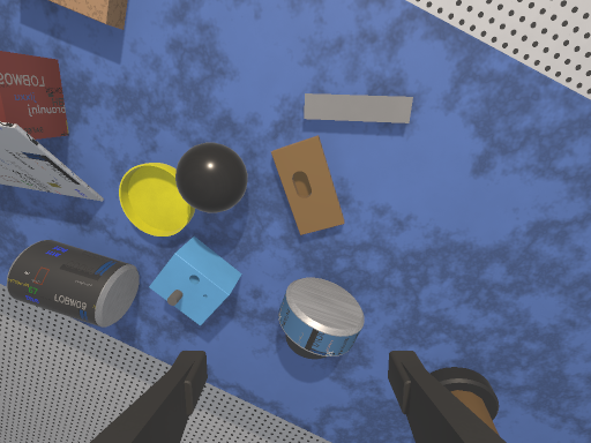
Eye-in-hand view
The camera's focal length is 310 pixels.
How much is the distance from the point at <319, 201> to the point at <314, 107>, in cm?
8.9 centimetres
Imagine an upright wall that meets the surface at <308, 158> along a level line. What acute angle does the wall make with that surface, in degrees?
90°
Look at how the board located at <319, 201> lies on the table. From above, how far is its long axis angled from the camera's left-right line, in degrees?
71°
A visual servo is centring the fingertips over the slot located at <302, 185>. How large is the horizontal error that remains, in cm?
3.1 centimetres
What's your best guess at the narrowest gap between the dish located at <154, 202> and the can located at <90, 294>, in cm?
4.6 centimetres
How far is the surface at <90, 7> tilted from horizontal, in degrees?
0°
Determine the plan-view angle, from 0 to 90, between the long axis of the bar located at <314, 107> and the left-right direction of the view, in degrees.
2°
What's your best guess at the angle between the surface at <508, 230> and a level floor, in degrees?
0°
